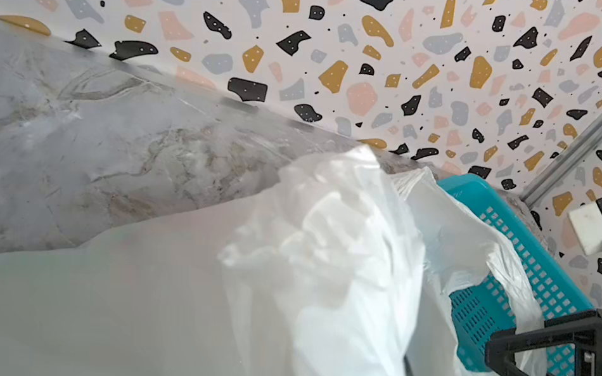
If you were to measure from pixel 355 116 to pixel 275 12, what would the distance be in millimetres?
215

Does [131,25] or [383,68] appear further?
[383,68]

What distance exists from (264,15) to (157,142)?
204mm

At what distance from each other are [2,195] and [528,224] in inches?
31.62

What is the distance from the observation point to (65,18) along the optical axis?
1.798ft

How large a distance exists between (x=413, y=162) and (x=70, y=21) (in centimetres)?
55.1

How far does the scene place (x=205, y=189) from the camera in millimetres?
497

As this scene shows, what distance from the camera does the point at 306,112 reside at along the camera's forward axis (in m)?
0.685

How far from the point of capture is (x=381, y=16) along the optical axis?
57.8cm

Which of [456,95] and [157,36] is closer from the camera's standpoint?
[157,36]

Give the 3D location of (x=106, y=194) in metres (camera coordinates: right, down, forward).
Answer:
(-0.174, 0.003, 0.442)

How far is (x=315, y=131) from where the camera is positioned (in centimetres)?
67.7

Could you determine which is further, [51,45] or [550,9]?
[550,9]

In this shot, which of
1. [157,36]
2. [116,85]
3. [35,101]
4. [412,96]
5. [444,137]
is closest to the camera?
[35,101]

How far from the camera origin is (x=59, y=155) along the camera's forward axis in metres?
0.447

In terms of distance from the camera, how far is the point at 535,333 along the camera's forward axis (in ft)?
0.892

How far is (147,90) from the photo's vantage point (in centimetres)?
55.1

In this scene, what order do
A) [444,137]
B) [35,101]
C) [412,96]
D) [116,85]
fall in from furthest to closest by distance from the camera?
[444,137] → [412,96] → [116,85] → [35,101]

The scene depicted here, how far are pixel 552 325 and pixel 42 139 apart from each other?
1.513ft

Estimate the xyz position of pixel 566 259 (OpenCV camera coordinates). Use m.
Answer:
(0.557, 0.143, 0.818)

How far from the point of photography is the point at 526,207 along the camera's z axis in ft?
2.822

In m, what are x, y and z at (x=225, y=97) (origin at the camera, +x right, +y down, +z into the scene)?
(-0.103, -0.123, 0.637)

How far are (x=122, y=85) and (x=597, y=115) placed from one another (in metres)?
0.835
